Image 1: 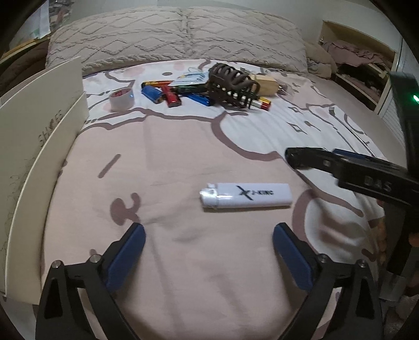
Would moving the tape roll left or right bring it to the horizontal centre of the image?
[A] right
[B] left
A
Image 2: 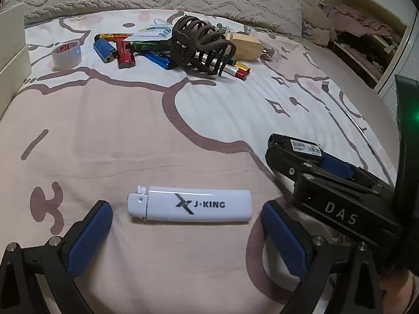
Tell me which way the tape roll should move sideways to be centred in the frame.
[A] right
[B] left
A
